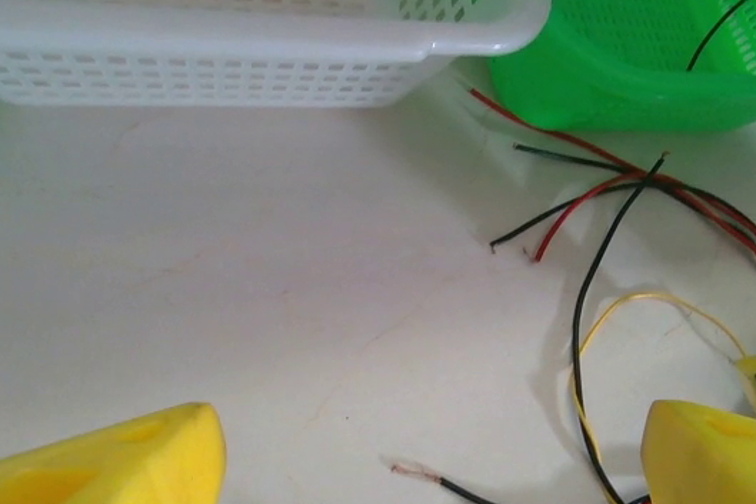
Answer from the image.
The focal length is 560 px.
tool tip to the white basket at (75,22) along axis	10 cm.
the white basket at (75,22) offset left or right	Left 11 cm.
